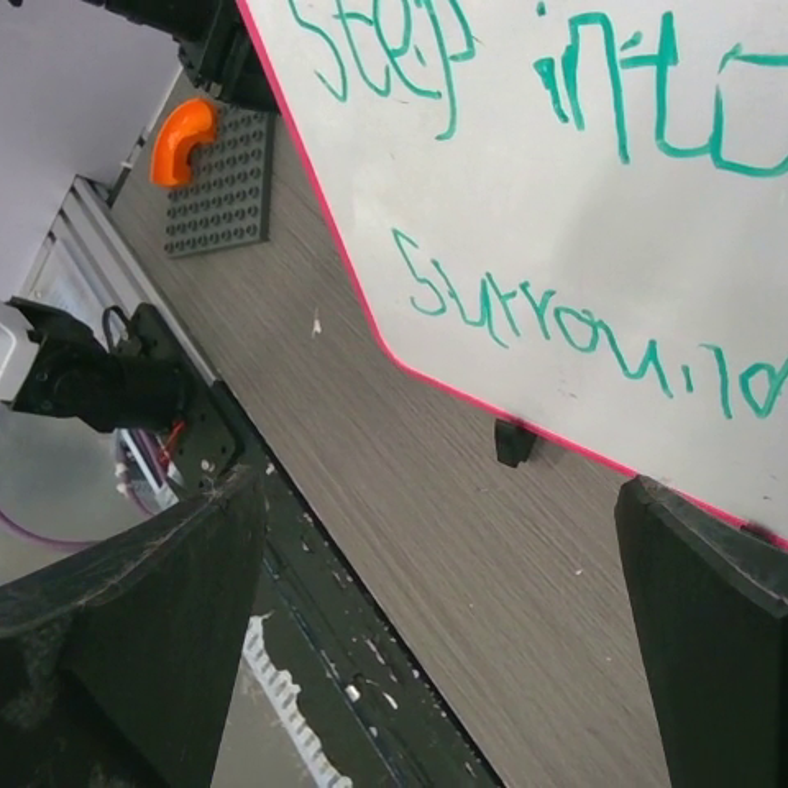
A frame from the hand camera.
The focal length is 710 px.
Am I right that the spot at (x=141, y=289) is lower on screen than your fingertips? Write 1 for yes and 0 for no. 0.
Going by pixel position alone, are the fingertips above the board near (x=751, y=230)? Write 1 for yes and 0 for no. 0.
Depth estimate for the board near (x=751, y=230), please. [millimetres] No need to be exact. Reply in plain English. Somewhere near 224 millimetres.
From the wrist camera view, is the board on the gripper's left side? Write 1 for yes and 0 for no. 0
